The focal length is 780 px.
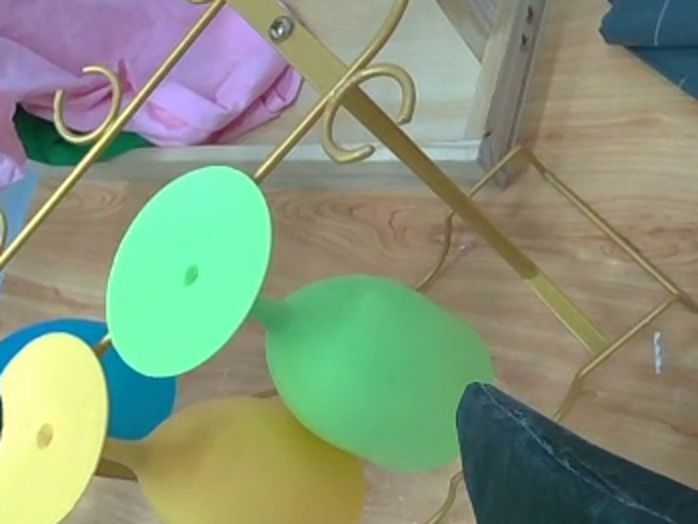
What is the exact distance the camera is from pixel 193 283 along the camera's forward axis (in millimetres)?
258

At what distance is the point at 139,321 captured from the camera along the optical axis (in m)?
0.263

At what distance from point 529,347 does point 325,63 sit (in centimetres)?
32.8

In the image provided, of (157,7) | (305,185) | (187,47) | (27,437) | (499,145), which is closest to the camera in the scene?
(27,437)

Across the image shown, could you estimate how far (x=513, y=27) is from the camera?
23.25 inches

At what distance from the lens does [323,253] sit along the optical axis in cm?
66.6

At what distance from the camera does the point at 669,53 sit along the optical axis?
21.59 inches

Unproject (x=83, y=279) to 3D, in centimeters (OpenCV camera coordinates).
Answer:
(-28.8, 1.8, 81.8)

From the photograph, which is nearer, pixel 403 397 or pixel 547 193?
pixel 403 397

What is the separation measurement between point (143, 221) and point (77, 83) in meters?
0.507

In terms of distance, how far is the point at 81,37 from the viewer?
0.754m

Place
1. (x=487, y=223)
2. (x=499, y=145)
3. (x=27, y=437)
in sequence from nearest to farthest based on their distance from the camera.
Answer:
(x=27, y=437) < (x=487, y=223) < (x=499, y=145)

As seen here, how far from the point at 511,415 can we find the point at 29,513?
0.650ft

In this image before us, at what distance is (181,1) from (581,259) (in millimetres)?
510

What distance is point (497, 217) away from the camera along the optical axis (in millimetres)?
594

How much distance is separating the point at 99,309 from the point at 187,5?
13.11 inches

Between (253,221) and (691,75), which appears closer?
(253,221)

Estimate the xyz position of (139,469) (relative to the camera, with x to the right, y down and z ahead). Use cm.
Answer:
(-8.9, 8.7, 31.7)

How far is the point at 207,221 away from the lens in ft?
0.864

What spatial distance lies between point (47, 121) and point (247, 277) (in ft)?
1.959

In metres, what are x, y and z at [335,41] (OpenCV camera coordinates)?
(-0.015, -0.205, 0.736)

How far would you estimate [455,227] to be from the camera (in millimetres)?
609
